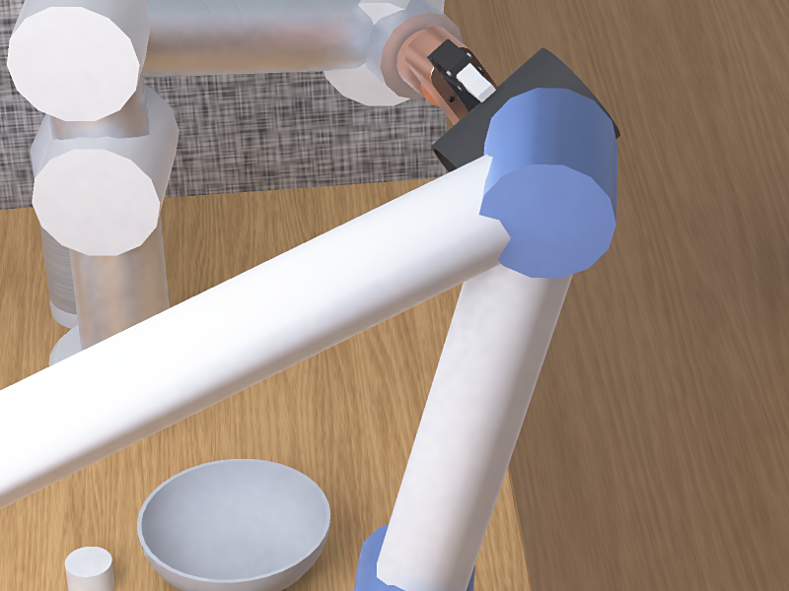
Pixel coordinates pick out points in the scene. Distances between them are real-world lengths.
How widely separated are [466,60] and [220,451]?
0.35 meters

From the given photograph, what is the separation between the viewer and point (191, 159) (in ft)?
7.77

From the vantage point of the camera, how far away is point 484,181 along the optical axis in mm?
1381

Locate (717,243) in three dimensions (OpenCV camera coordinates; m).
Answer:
(0.426, -0.068, 3.432)

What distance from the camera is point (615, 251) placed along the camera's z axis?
3.42 meters

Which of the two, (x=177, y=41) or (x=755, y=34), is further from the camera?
(x=755, y=34)

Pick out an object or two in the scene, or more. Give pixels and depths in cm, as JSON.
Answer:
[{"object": "cap", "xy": [90, 569], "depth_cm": 176.4}]

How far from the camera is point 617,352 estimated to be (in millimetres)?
3240

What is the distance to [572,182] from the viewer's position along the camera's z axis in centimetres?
136.0

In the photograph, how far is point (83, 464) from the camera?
137.2 centimetres

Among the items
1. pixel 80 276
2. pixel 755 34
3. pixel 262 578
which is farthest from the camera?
pixel 755 34

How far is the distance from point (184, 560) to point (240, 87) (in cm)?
64.9

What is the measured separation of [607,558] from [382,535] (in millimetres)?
1349

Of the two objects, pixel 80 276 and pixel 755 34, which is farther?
pixel 755 34

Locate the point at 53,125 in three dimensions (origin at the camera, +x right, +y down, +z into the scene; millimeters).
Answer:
(-238, -119, 1819)

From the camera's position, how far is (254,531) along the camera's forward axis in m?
1.82

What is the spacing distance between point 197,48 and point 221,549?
351mm

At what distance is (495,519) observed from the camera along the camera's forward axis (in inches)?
72.07
